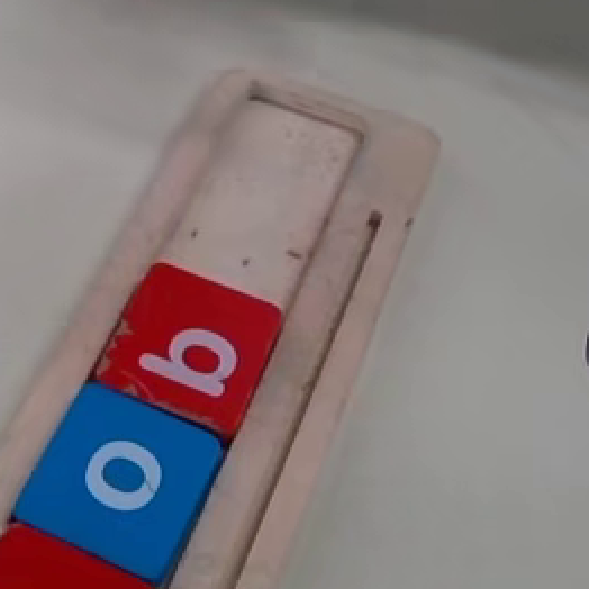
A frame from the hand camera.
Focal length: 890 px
Q: check: width of the block at (122, 477) < 0.5 in?
(A) No
(B) Yes
A: (A)
Q: How much distance separates the camera from the block at (122, 477)?
(A) 6.6 in
(B) 3.9 in
A: (A)
